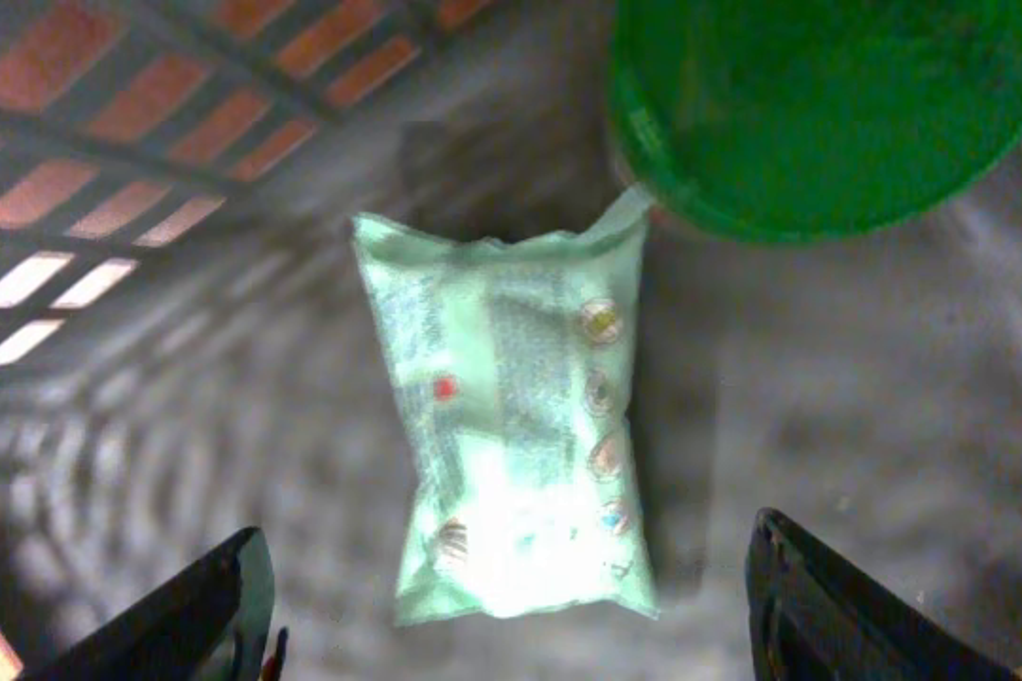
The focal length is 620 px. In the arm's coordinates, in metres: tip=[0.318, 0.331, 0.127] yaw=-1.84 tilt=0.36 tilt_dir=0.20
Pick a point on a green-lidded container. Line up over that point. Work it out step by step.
Green-lidded container: at (816, 112)
Spot straight below the gripper: (534, 443)
Offset right in the image ~ 0.045 m
Offset up in the image ~ 0.067 m
Image right, in the arm's axes = (cos(yaw), sin(yaw)) = (cos(-1.84), sin(-1.84)) = (-0.266, -0.964)
Image up, in the arm's axes = (-sin(yaw), cos(yaw)) = (0.964, -0.266)
Move = offset right * image right + offset up * image up = 0.045 * (-0.266, -0.964) + 0.067 * (0.964, -0.266) = (0.053, -0.061) m
Target = tip + move = (0.318, 0.331) + (0.053, -0.061) = (0.371, 0.270) m
Length of the move = sqrt(0.053**2 + (-0.061)**2) = 0.081 m
Already lined up (within 0.02 m)? 0.081 >= 0.02, so no
